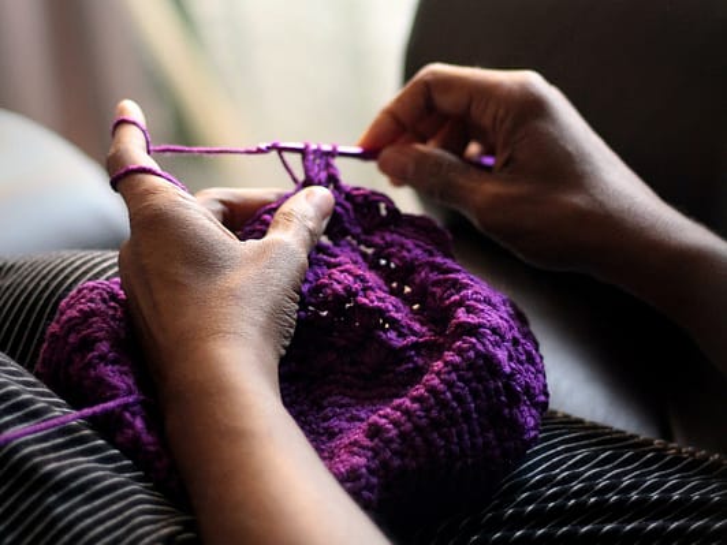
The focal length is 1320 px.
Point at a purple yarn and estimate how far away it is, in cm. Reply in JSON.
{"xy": [349, 361], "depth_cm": 79.4}
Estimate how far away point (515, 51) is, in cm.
105.7
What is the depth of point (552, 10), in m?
1.04
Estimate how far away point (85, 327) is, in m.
0.75
